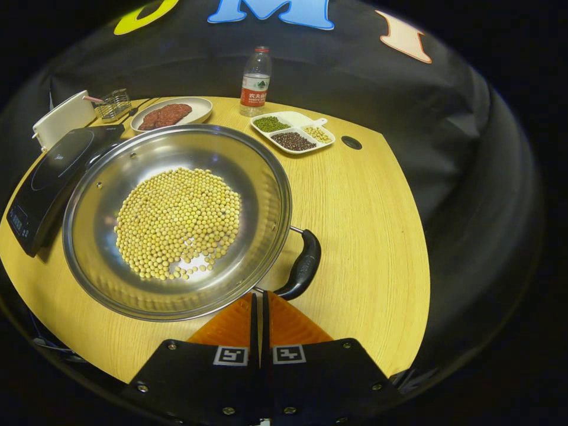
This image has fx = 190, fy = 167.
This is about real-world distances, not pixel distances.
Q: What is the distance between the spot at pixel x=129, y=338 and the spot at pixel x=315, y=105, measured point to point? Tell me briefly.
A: Looks like 27.9 inches.
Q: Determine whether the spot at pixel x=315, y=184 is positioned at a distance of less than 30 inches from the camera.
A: yep
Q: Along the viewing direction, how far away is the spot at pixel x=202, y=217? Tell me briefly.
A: Approximately 8.3 inches.
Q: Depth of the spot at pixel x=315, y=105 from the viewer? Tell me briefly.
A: Roughly 19.2 inches.
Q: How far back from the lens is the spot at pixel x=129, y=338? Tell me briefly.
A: 4.6 inches, roughly.
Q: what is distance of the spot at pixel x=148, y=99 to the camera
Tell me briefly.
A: I'd estimate 16.9 inches.
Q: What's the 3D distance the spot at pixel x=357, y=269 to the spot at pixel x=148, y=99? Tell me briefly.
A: I get 32.1 inches.
